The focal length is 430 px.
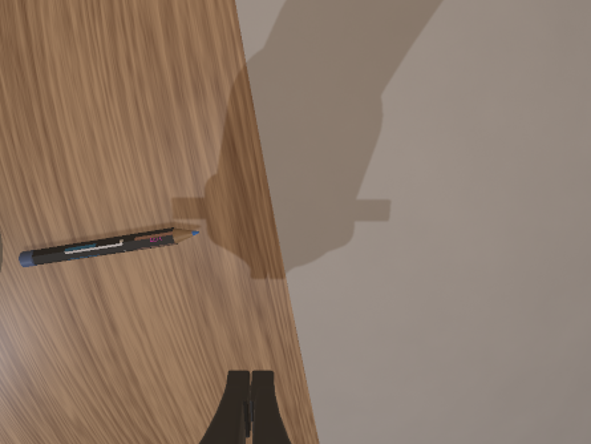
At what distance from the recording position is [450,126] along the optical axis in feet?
0.628

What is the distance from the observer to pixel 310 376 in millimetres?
241

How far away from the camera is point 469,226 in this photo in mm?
210

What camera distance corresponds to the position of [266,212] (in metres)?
0.204

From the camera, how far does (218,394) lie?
0.804 ft

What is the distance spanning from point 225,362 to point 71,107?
0.162 metres

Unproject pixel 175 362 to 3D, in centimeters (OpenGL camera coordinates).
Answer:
(-7.0, -8.3, -23.6)

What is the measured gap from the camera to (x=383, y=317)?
0.746 feet

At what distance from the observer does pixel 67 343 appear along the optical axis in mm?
232

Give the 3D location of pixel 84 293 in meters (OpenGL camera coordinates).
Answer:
(-0.119, -0.041, -0.219)

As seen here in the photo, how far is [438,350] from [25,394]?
0.285 metres

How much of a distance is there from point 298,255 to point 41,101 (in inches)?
6.01

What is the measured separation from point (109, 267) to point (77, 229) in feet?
0.088

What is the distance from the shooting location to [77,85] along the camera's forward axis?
180 millimetres
